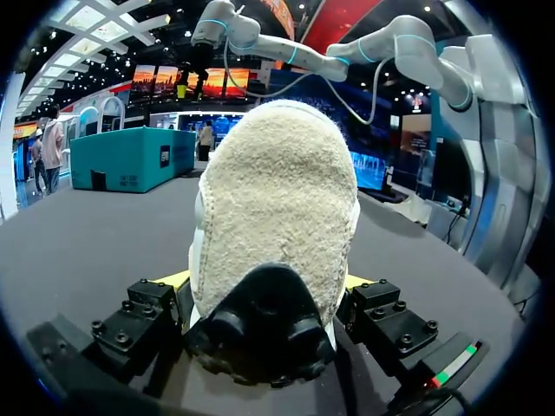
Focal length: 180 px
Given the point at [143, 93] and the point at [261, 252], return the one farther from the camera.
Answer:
the point at [143, 93]
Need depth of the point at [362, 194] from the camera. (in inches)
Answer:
about 21.3 inches
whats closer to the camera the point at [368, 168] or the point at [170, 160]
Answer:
the point at [170, 160]
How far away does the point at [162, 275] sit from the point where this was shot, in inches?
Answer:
about 5.1 inches
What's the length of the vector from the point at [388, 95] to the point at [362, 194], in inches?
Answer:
about 242.6 inches
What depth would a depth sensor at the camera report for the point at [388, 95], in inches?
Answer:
about 165.6 inches
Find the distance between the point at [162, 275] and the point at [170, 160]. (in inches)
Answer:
about 15.8 inches
